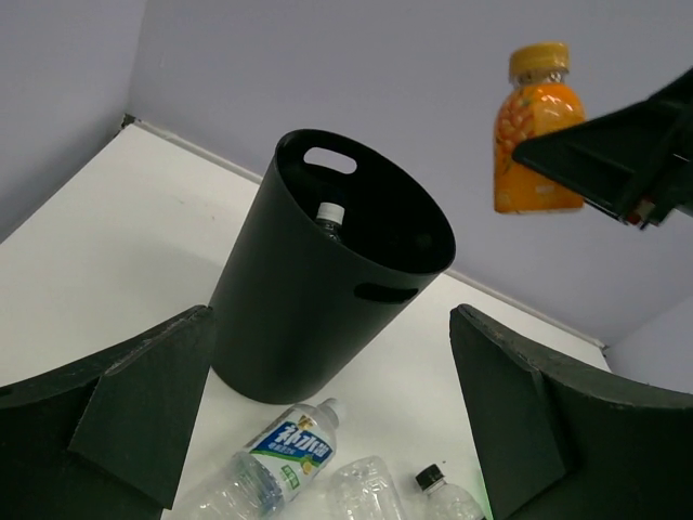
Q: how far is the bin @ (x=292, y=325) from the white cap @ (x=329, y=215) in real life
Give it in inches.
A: Approximately 6.2 inches.
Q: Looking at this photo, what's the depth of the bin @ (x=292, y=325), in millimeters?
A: Depth: 383 millimeters.
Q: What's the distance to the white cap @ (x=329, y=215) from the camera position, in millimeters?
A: It's 488 millimeters away.
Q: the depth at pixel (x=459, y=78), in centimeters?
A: Its depth is about 65.8 centimeters.
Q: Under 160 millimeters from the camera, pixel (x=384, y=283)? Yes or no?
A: no
